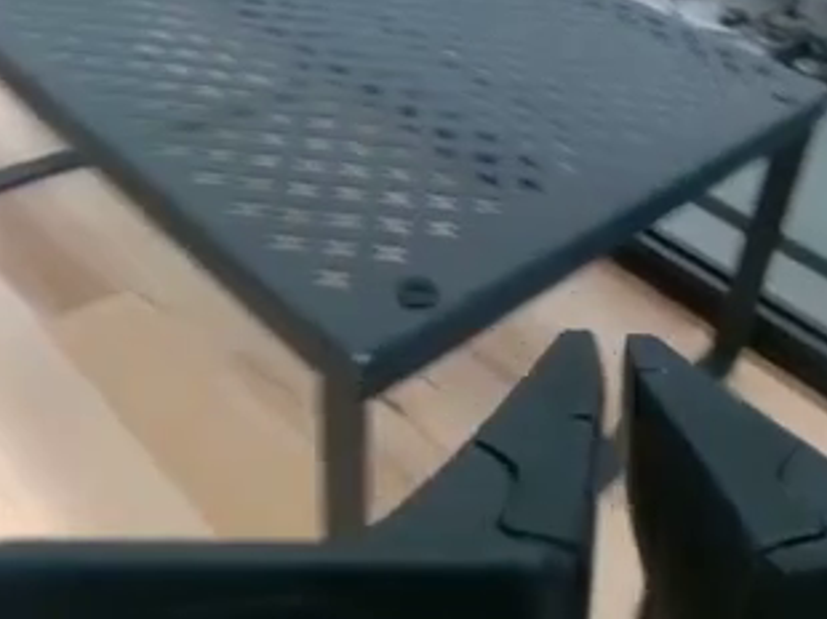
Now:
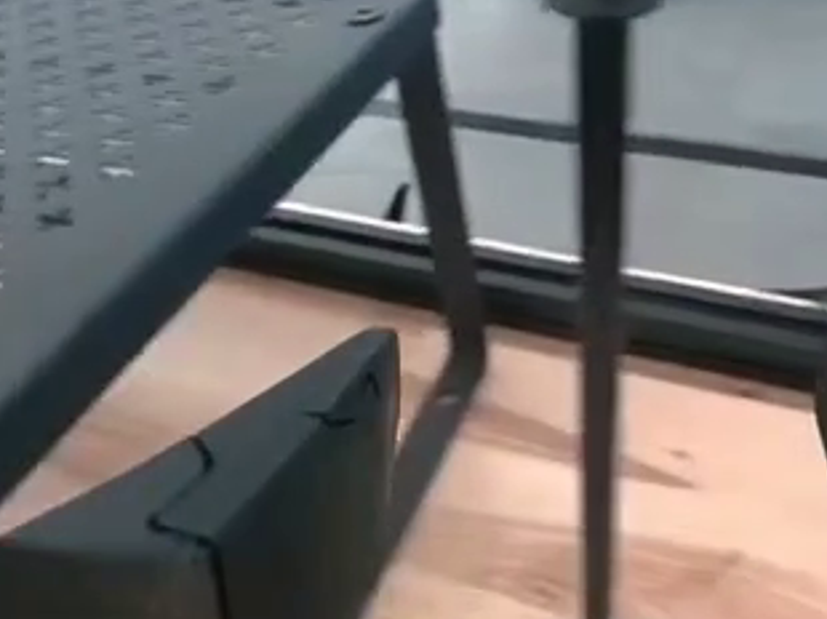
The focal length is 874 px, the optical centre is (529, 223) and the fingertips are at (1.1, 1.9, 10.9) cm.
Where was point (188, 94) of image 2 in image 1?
[631, 110]
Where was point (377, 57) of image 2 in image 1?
[778, 132]
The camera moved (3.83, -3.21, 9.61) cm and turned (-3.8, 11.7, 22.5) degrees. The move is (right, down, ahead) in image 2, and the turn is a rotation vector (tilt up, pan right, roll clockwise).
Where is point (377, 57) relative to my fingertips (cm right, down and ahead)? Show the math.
In image 1: (778, 132)
Lens distortion: small
Corrected for the turn = (778, 132) rotated by (3.8, -11.7, -22.5) degrees = (536, 25)
Shift in x = 536 − 377 = 159 px
Pixels from centre = 536 − 529 = 7 px
Depth = (focal length × move right − pixels from centre × move ahead) ÷ shift = (874 × 3.83 − 7 × 9.61) ÷ 159 = (3347.42 − 67.27) ÷ 159 = 3280.15 ÷ 159 = 20.6 cm
Right of the camera = (x − centre x) × depth ÷ focal length = (377 − 529) × 20.6 ÷ 874 = -3.6 cm
Down from the camera = (y − centre y) × depth ÷ focal length = (57 − 223) × 20.6 ÷ 874 = -3.9 cm
Offset = (right, down, depth) − fingertips = (-3.6, -3.9, 20.6) − (1.1, 1.9, 10.9) = (-4.7, -5.8, 9.7) cm
Is that point where the fingertips would close? no
